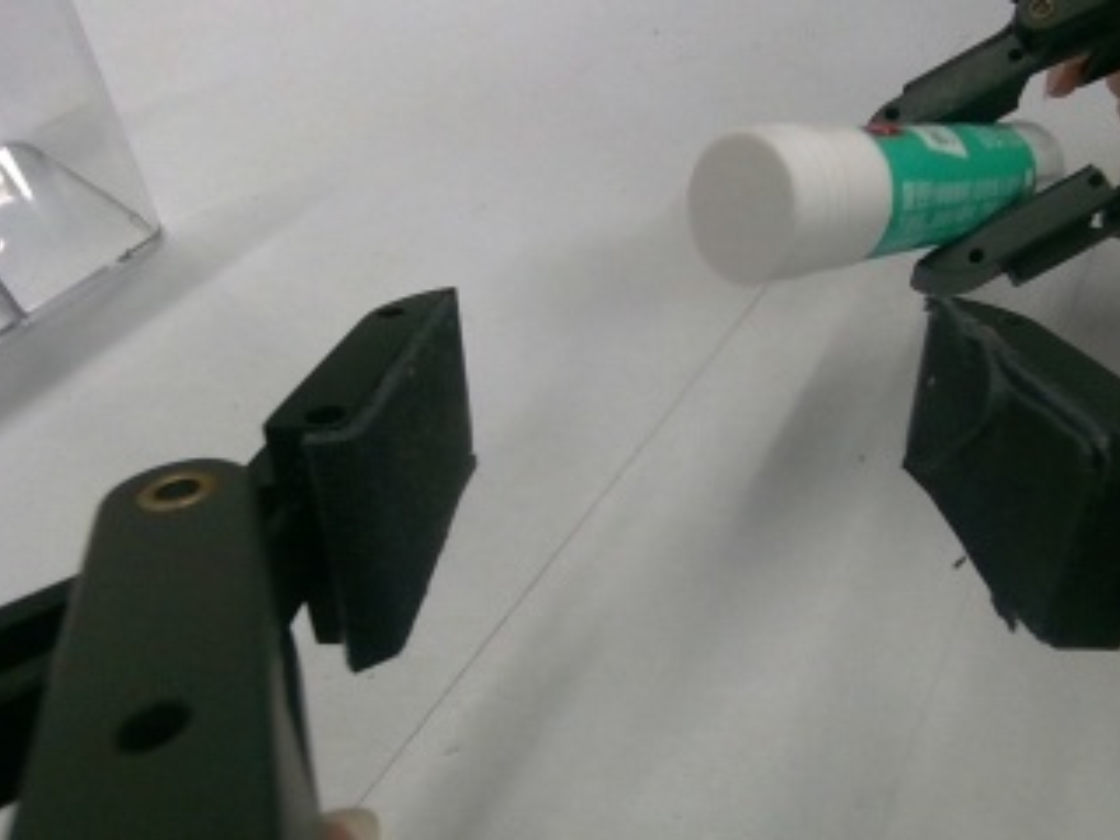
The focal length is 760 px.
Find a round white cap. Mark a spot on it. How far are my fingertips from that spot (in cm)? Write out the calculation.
Where the fingertips would meet: pixel (674, 387), depth ~ 10.8 cm
Round white cap: pixel (785, 194), depth ~ 12.2 cm
Ahead = object depth - fingertip depth = 12.2 - 10.8 = 1.4 cm
Right of the fingertips ~ 1.9 cm
Down from the fingertips ~ -3.2 cm
Total distance = sqrt(ahead**2 + right**2 + down**2) = sqrt(1.4**2 + 1.9**2 + (-3.2)**2) = 4.0 cm
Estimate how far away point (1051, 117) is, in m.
0.346
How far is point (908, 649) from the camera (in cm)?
18.5
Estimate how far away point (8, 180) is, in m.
0.170
